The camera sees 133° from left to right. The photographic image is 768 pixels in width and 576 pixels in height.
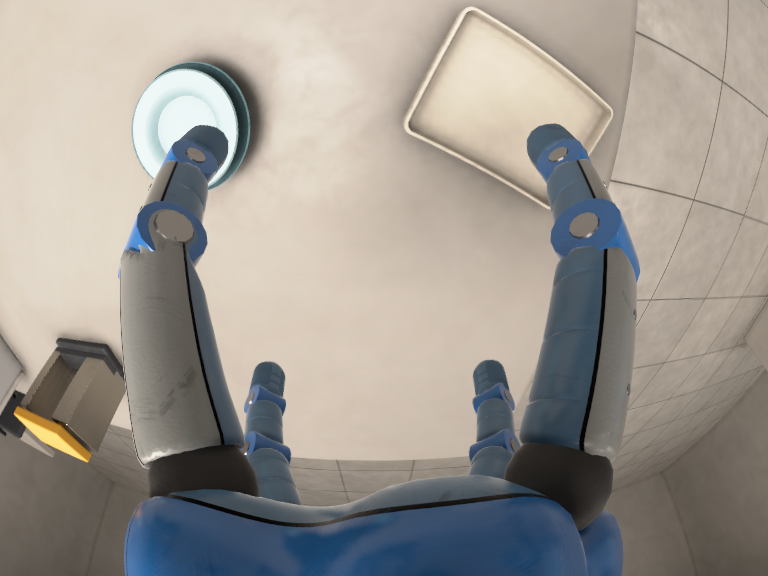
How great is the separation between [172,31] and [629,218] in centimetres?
154.1

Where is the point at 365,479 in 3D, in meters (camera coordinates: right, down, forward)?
(-0.162, 1.681, 2.579)

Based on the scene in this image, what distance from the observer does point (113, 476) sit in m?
3.602

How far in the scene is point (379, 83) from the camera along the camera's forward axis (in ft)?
0.706

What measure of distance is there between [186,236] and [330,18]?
0.725 feet

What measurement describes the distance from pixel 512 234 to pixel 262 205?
0.756 ft

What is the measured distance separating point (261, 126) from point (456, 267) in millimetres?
218

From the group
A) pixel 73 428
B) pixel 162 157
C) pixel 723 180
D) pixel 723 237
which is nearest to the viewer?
pixel 162 157

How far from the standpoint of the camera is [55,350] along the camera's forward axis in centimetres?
36.7

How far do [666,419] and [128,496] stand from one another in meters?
7.875

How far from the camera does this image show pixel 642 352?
166.8 cm

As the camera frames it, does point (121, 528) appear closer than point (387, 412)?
No

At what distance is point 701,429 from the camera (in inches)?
118.95

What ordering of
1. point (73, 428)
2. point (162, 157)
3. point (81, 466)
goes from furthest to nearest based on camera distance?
point (81, 466)
point (73, 428)
point (162, 157)

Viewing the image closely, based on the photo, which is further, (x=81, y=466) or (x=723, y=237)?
(x=81, y=466)

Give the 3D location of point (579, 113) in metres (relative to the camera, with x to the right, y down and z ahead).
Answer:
(0.165, -0.147, 0.219)

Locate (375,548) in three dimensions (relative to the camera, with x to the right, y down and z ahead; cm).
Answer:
(-0.1, 2.4, 2.4)

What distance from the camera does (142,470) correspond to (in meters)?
3.026

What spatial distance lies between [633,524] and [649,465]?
1167mm

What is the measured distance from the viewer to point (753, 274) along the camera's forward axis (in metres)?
1.301

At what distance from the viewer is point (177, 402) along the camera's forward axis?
41mm

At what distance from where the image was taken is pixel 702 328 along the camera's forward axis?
5.197ft

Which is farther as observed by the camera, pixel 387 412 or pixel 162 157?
pixel 387 412
